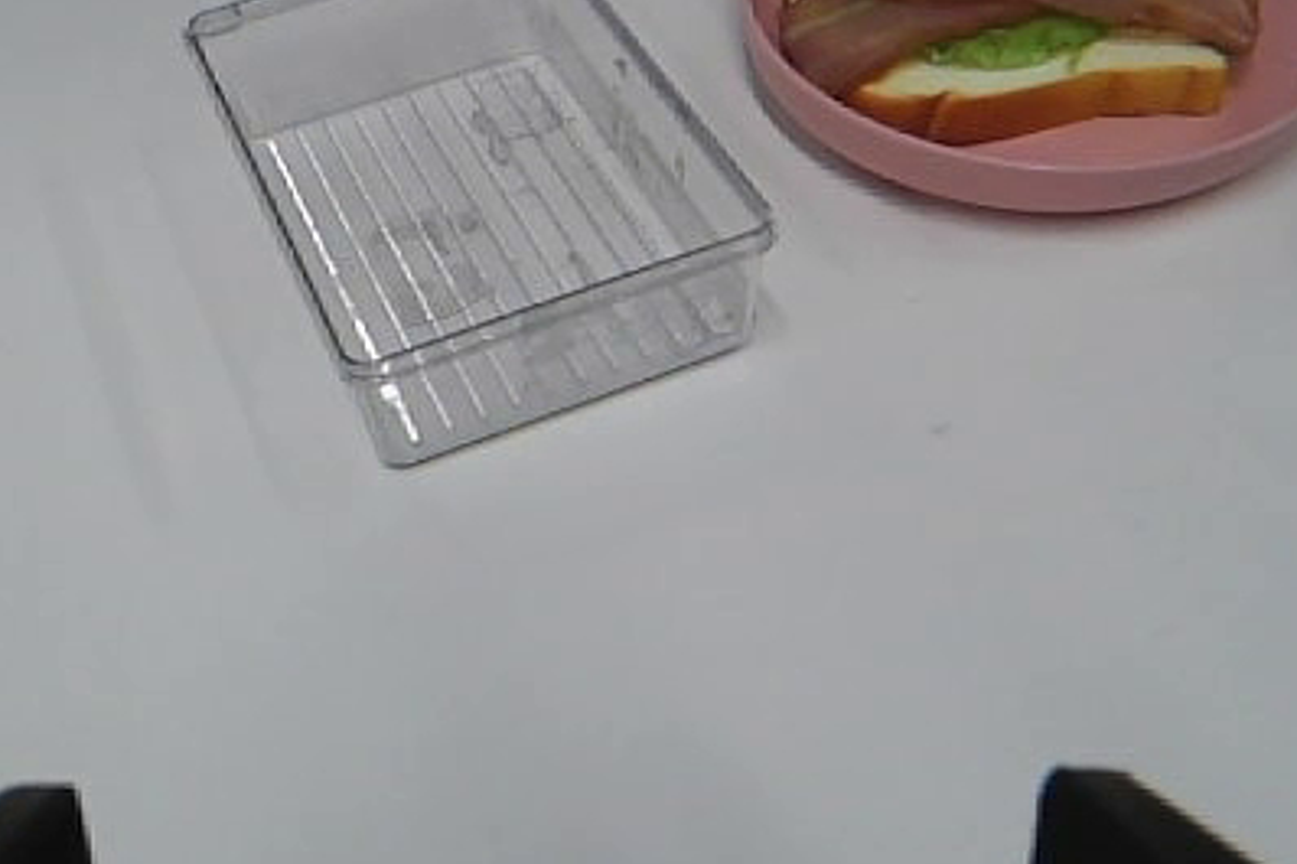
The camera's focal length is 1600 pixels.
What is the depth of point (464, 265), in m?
0.531
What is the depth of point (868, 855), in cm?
38.6
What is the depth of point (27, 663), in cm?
43.8
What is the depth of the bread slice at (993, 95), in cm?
52.2
